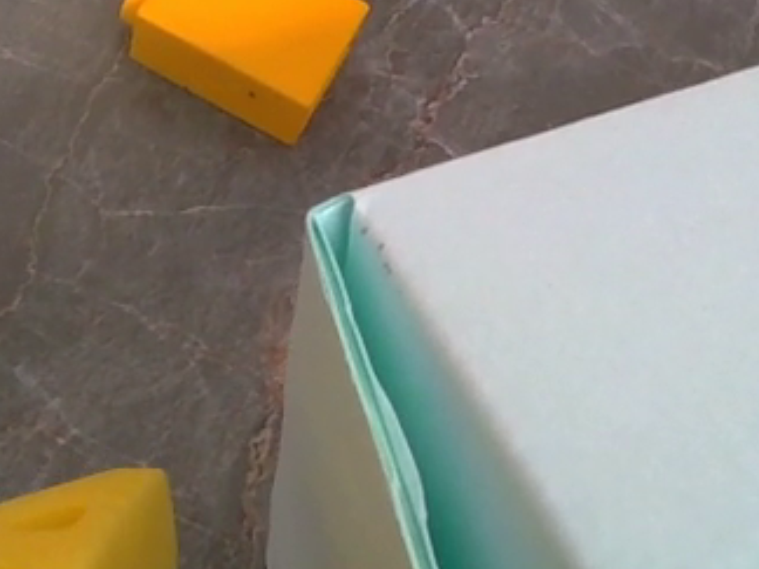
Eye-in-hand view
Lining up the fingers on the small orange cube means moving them 3.2 cm left and 1.8 cm up.
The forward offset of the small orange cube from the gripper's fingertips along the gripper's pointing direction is 10.7 cm.
